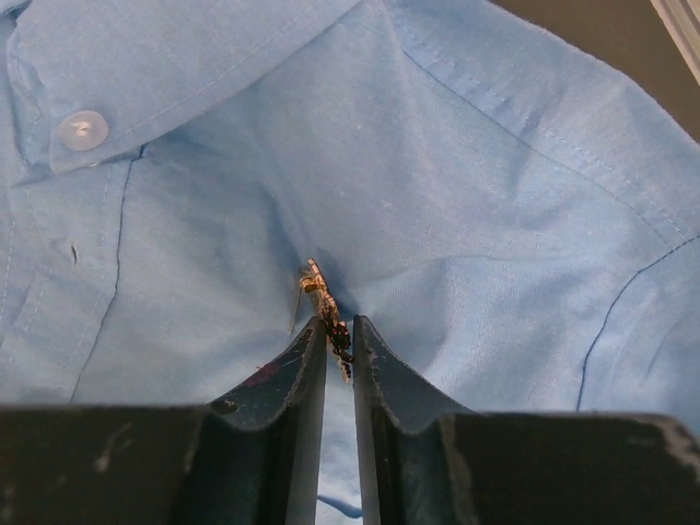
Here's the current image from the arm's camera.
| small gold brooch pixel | 326,312 |
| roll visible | No. |
